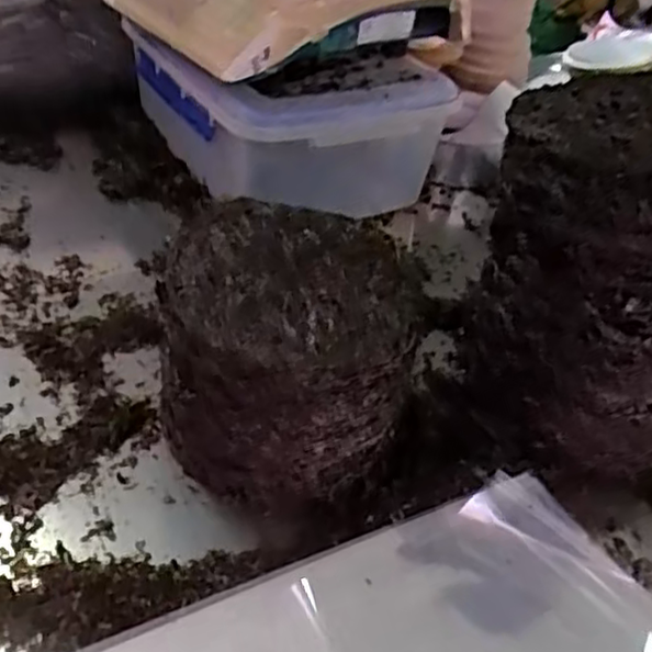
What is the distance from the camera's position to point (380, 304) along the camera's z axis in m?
0.561

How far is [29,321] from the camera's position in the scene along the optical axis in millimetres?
715

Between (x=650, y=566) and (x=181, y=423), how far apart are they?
37.6cm

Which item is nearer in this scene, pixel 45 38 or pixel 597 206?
pixel 597 206

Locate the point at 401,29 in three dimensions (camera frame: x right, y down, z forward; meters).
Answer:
(0.080, -0.329, 0.892)

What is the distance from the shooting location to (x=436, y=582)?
54.1cm

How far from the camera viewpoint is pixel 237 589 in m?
0.500

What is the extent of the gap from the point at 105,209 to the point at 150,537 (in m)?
0.496

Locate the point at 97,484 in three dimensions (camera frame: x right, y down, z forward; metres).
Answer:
(-0.181, 0.125, 0.568)

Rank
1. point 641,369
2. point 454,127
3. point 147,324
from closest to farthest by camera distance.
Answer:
1. point 641,369
2. point 147,324
3. point 454,127

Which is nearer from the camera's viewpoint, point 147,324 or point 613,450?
point 613,450

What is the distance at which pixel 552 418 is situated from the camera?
61.9 cm

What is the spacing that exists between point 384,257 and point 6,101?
704 mm

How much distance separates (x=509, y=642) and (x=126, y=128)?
77.0 centimetres

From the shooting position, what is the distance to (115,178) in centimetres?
94.6

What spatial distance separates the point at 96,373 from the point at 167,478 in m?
0.137

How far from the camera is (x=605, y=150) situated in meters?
0.515

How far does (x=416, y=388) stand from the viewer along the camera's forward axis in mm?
705

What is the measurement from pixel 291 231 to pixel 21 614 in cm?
35.3

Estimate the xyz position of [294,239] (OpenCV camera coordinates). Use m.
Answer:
(-0.027, -0.067, 0.608)

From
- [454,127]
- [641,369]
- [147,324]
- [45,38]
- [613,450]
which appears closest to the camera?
[641,369]

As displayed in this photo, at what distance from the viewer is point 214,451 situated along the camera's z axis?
1.851 ft
